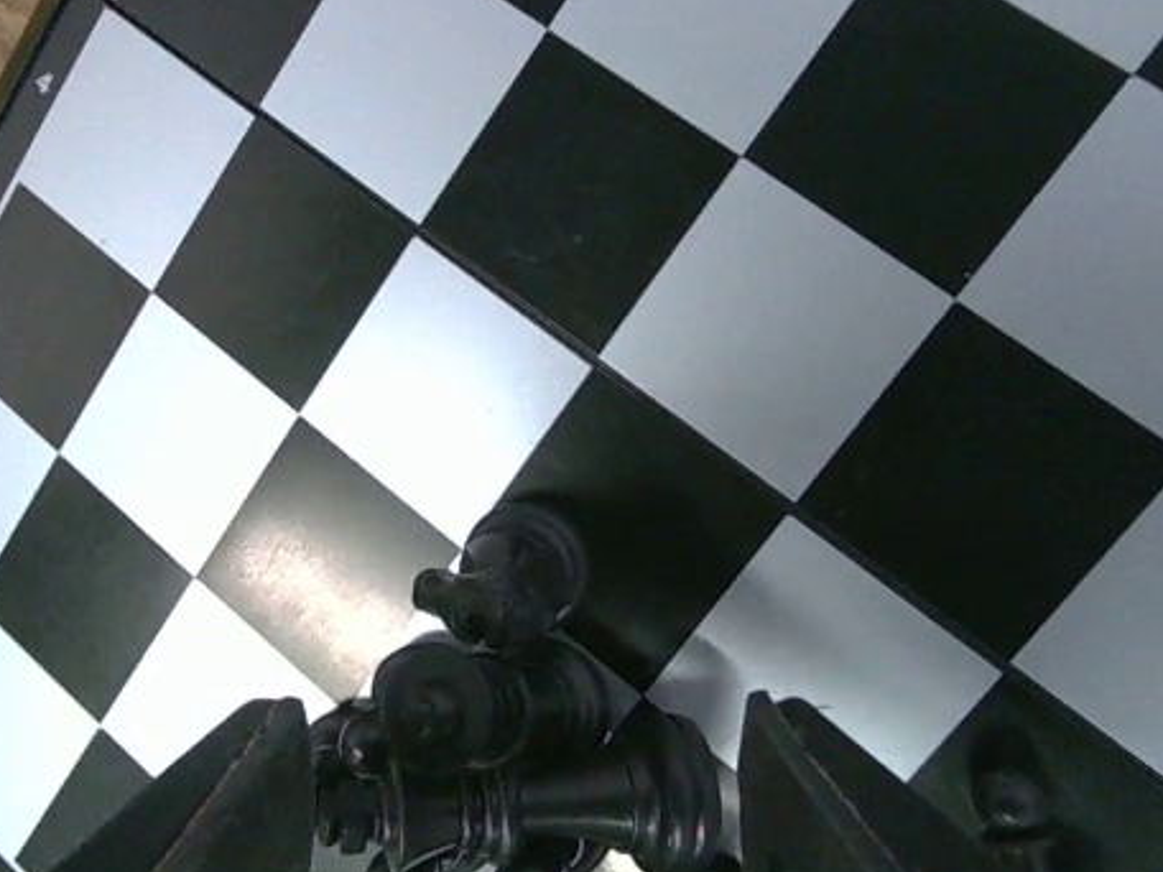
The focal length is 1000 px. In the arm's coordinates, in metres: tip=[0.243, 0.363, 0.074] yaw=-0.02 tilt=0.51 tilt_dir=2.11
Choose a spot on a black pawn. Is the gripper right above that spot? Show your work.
Black pawn: at (521, 582)
Where the gripper would land: (585, 681)
Gap right in the picture ≈ -0.006 m
Gap up in the picture ≈ 0.012 m
Picture right, in the arm's axes = (cos(yaw), sin(yaw)) = (cos(-0.02), sin(-0.02)) = (1.000, -0.020)
Picture up, in the arm's axes = (-sin(yaw), cos(yaw)) = (0.020, 1.000)
Move = gap right * picture right + gap up * picture up = -0.006 * (1.000, -0.020) + 0.012 * (0.020, 1.000) = (-0.006, 0.012) m
New position = tip + move = (0.243, 0.363) + (-0.006, 0.012) = (0.237, 0.375) m
Length of the move = sqrt((-0.006)^2 + 0.012^2) = 0.013 m
Lined up (within 0.02 m)? 0.013 < 0.02, so yes
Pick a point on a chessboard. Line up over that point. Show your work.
Chessboard: at (799, 182)
Where the gripper would land: (585, 681)
Gap right in the picture ≈ 0.025 m
Gap up in the picture ≈ 0.061 m
Picture right, in the arm's axes = (cos(yaw), sin(yaw)) = (cos(-0.02), sin(-0.02)) = (1.000, -0.020)
Picture up, in the arm's axes = (-sin(yaw), cos(yaw)) = (0.020, 1.000)
Move = gap right * picture right + gap up * picture up = 0.025 * (1.000, -0.020) + 0.061 * (0.020, 1.000) = (0.026, 0.060) m
New position = tip + move = (0.243, 0.363) + (0.026, 0.060) = (0.269, 0.423) m
Length of the move = sqrt(0.026^2 + 0.060^2) = 0.065 m
Lined up before the move (within 0.02 m)? 0.065 >= 0.02, so no
